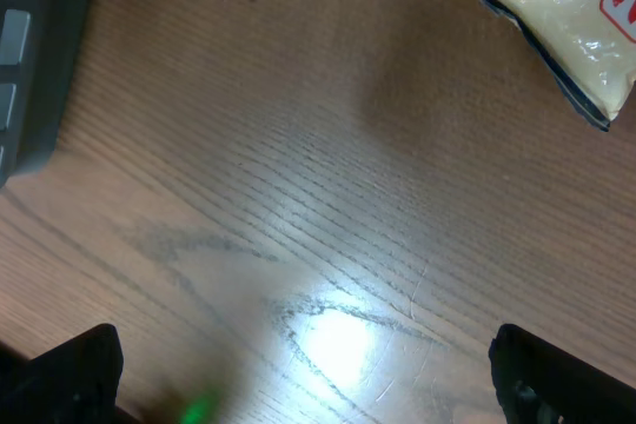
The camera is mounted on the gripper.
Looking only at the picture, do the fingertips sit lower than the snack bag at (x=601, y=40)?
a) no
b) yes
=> b
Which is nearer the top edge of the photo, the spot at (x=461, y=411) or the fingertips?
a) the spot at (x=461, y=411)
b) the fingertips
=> b
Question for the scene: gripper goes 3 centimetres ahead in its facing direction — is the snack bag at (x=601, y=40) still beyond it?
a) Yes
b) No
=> a
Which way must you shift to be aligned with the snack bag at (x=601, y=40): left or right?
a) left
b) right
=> b
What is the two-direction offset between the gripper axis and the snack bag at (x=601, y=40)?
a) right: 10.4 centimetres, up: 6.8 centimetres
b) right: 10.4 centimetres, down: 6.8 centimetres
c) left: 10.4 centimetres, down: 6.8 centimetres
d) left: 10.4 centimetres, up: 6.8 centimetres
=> a
